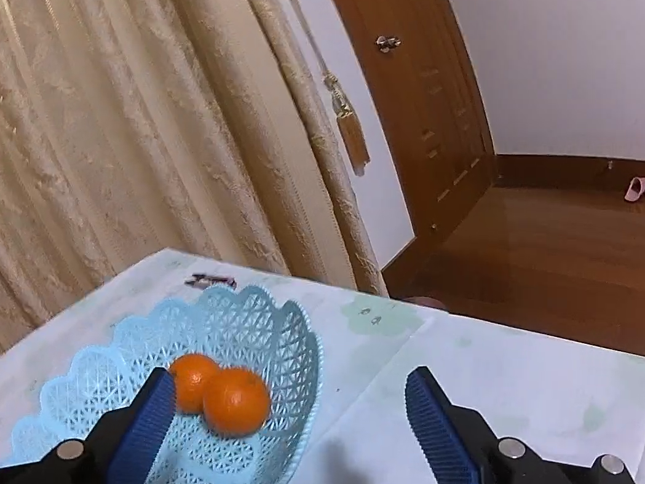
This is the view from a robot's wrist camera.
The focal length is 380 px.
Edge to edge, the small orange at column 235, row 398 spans four centimetres.
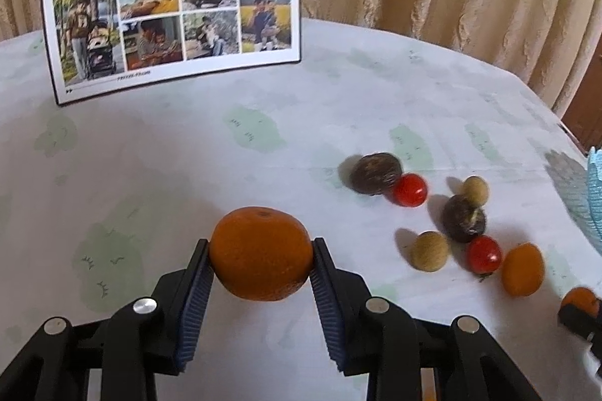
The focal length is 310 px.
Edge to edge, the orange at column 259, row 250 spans four centimetres.
